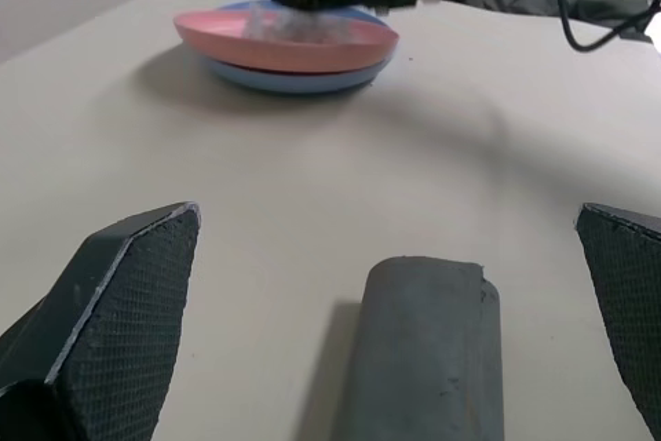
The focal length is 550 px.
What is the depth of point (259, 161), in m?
0.370
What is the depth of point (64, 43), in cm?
52.7
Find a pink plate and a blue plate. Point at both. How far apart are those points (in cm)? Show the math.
Pink plate: at (204, 36), depth ≈ 42.2 cm
Blue plate: at (271, 81), depth ≈ 43.5 cm
Difference across the image ≈ 6.1 cm
Depth difference = 43.5 − 42.2 = 1.3 cm
Total distance = √(difference across the image² + depth difference²) = √(6.1² + 1.3²) = 6.2 cm
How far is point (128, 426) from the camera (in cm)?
7.0
